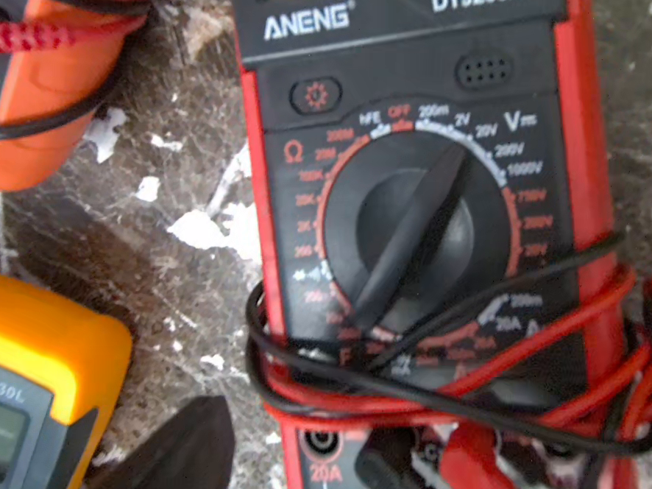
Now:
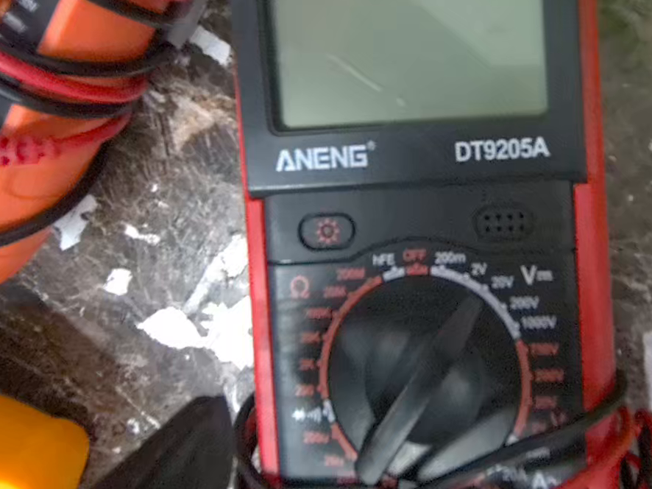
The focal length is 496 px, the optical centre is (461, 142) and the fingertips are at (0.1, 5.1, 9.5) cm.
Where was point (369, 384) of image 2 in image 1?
[361, 241]
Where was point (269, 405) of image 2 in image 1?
[273, 268]
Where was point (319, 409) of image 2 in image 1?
[318, 269]
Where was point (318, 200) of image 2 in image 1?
[305, 65]
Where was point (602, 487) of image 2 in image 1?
[600, 338]
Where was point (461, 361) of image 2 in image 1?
[447, 211]
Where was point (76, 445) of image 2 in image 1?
[119, 336]
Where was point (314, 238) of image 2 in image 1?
[304, 104]
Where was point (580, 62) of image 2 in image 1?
out of view
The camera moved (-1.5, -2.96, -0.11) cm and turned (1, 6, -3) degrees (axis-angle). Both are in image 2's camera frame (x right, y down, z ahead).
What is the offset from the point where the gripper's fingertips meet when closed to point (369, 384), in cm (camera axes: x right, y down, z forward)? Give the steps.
Same point in image 1: (361, 241)
Lens distortion: small
With the camera's turn undone = (361, 241) rotated by (-1, -6, 3) degrees = (300, 246)
Shift in y = 246 - 384 = -138 px
Pixels from centre = 246 - 142 = 104 px
Depth = (focal length * move down - pixels from centre * move ahead) / shift = (496 * (-2.96) - 104 * (-0.11)) / (-138) = (-1468.16 - (-11.44)) / (-138) = -1456.72 / (-138) = 10.6 cm
Right of the camera: about -2.0 cm
Down from the camera: about 4.8 cm
Offset = (right, down, depth) - fingertips = (-2.0, 4.8, 10.6) - (0.1, 5.1, 9.5) = (-2.1, -0.3, 1.1) cm
Between the fingers? maybe
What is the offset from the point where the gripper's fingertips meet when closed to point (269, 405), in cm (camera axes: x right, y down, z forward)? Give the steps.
Same point in image 1: (273, 268)
Lens distortion: small
With the camera's turn undone = (273, 268) rotated by (-1, -6, 3) degrees = (203, 272)
Shift in y = 272 - 405 = -133 px
Pixels from centre = 272 - 142 = 130 px
Depth = (focal length * move down - pixels from centre * move ahead) / shift = (496 * (-2.96) - 130 * (-0.11)) / (-133) = (-1468.16 - (-14.3)) / (-133) = -1453.86 / (-133) = 10.9 cm
Right of the camera: about -4.3 cm
Down from the camera: about 5.4 cm
Offset = (right, down, depth) - fingertips = (-4.3, 5.4, 10.9) - (0.1, 5.1, 9.5) = (-4.4, 0.3, 1.4) cm
Between the fingers? maybe
